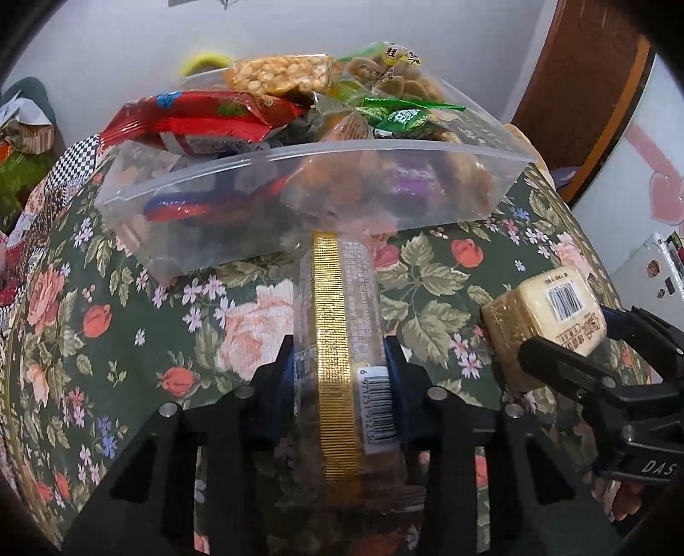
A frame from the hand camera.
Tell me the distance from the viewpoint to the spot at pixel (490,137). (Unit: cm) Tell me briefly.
Roughly 16.3cm from the viewpoint.
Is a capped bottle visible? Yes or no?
no
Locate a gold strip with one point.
(342,325)
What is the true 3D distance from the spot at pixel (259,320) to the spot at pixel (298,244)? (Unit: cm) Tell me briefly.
Around 4.9cm, point to point.
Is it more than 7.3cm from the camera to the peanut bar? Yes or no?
yes
